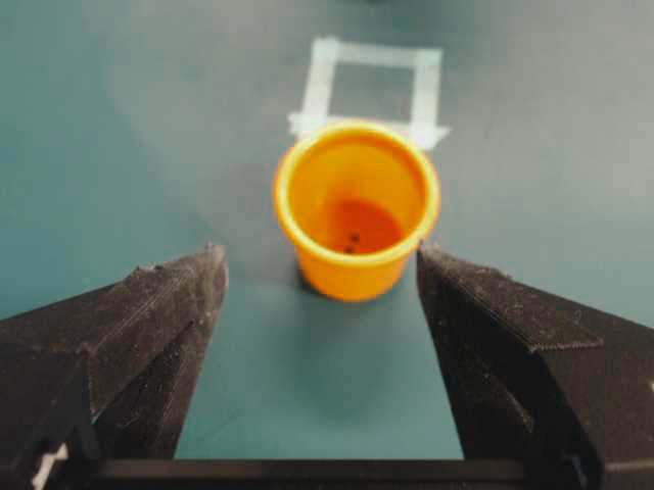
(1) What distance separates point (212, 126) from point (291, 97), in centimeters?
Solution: Around 4.0 centimeters, point to point.
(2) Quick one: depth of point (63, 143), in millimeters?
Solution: Somewhere near 290 millimeters.
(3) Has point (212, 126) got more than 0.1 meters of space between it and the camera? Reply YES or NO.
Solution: YES.
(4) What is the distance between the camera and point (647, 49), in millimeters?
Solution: I'd say 319 millimeters.
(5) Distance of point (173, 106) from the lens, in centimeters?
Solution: Estimated at 30.0 centimeters.
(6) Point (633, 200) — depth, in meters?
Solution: 0.274 meters.
